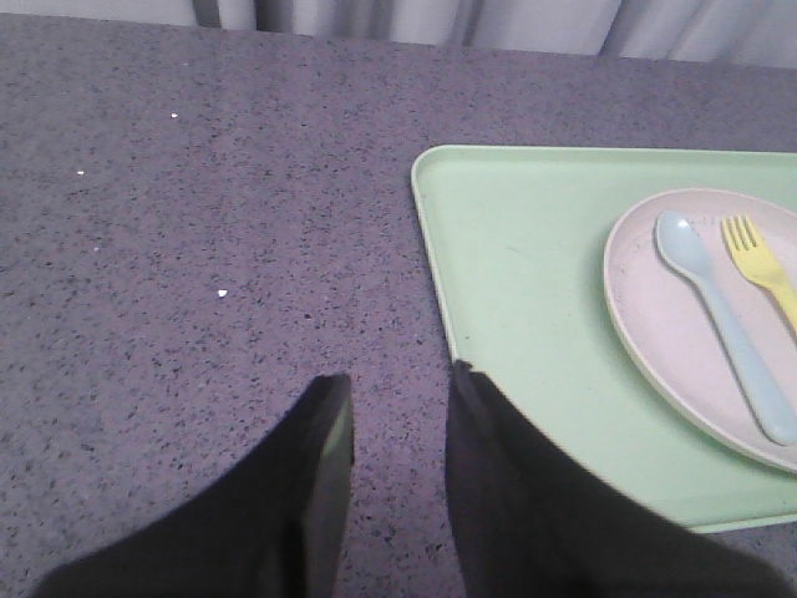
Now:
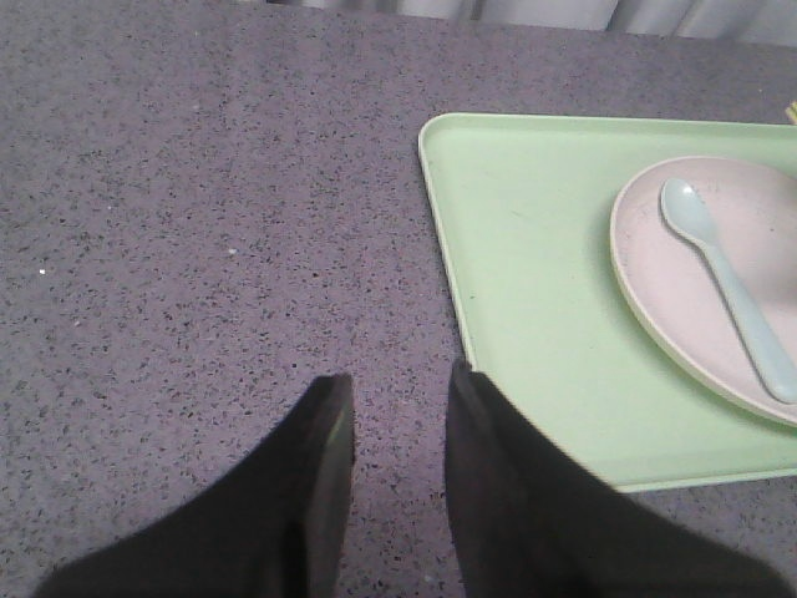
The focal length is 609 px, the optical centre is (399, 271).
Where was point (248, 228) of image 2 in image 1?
[239, 268]
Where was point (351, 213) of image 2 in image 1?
[344, 250]
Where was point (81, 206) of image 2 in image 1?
[68, 247]
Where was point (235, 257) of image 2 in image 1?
[226, 299]
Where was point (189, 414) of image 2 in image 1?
[179, 465]
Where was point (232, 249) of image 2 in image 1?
[222, 291]
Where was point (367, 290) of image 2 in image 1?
[361, 332]
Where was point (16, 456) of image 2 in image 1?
[1, 515]
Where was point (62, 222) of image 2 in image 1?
[49, 265]
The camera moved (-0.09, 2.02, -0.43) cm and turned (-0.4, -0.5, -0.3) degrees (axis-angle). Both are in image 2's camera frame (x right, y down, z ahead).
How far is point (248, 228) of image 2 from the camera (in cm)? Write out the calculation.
Match in image 1: (239, 268)
Lens distortion: small
Corrected for the turn = (239, 268) rotated by (0.4, 0.5, 0.3) degrees = (245, 263)
Disparity in y = 263 - 228 = 35 px
Pixels from centre = 263 - 271 = -8 px
Depth = (focal length * move down - pixels from centre * move ahead) / disparity = (609 * 2.02 - (-8) * (-0.43)) / 35 = (1230.18 - 3.44) / 35 = 1226.74 / 35 = 35.0 cm
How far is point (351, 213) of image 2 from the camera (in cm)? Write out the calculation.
Match in image 1: (344, 250)
Lens distortion: small
Corrected for the turn = (344, 250) rotated by (0.4, 0.5, 0.3) degrees = (349, 245)
Disparity in y = 245 - 213 = 32 px
Pixels from centre = 245 - 271 = -26 px
Depth = (focal length * move down - pixels from centre * move ahead) / disparity = (609 * 2.02 - (-26) * (-0.43)) / 32 = (1230.18 - 11.18) / 32 = 1219 / 32 = 38.1 cm
